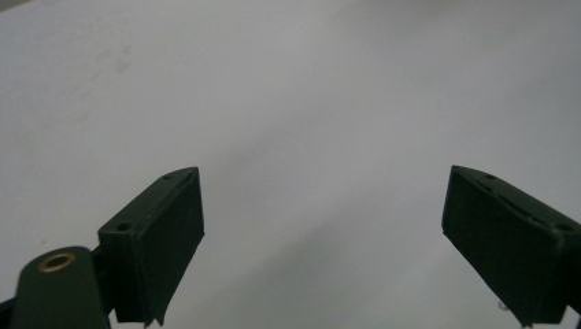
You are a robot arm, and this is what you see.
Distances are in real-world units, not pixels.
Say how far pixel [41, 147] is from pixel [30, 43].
Estimated: 143 mm.
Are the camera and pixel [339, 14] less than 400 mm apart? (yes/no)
yes
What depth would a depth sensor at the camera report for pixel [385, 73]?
The camera is 206 mm from pixel [385, 73].
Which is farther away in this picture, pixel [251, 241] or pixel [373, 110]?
The farther one is pixel [373, 110].
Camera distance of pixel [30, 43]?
278 mm.
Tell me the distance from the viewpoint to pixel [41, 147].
I'd say 206 mm.
